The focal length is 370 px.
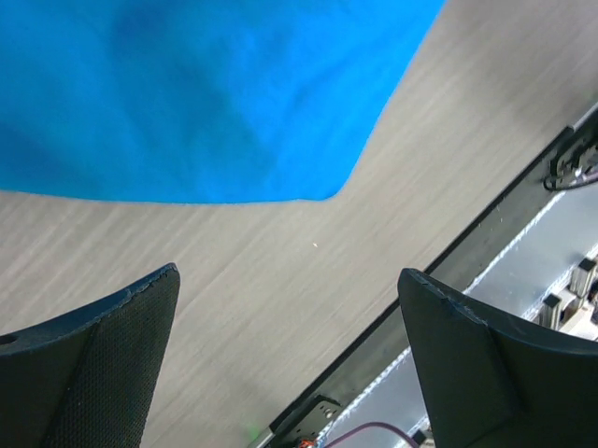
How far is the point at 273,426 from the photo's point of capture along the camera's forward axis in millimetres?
427

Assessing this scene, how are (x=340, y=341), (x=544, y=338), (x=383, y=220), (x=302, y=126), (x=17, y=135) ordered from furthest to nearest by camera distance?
(x=340, y=341)
(x=383, y=220)
(x=302, y=126)
(x=17, y=135)
(x=544, y=338)

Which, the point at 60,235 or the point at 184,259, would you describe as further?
the point at 184,259

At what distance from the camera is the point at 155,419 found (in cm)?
30.2

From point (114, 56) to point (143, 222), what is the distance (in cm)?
8.7

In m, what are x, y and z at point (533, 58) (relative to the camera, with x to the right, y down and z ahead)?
(0.209, -0.151, 0.326)

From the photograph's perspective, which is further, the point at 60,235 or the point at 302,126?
the point at 302,126

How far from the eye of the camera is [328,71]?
0.210 m

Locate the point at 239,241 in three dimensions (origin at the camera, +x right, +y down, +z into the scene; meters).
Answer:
(-0.041, 0.010, 0.251)

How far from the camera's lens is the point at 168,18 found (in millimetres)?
158

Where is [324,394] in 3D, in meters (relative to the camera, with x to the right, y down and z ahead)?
(0.031, 0.209, 0.453)

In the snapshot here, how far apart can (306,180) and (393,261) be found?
0.174 meters

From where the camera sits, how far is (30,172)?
161 mm

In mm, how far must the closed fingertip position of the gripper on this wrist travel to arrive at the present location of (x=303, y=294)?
179

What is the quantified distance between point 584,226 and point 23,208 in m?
0.845

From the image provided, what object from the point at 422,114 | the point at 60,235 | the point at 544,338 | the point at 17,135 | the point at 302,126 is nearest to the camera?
the point at 544,338

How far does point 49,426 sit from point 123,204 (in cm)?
14.2

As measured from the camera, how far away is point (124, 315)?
100mm

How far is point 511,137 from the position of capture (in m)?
0.378

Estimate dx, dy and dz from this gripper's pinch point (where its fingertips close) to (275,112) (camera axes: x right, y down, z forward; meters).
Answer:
(-0.011, -0.083, 0.059)

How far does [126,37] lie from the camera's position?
6.09 inches

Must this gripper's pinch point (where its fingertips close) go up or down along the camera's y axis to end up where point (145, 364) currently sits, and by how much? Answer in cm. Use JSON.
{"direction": "down", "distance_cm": 2.5}

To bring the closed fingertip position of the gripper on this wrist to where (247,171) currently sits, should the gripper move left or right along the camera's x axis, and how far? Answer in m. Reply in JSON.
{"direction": "left", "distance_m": 0.028}

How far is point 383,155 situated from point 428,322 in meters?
0.191

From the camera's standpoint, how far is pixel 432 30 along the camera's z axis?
0.247m

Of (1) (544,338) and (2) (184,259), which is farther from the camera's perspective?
(2) (184,259)

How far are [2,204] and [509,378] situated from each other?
0.668 ft
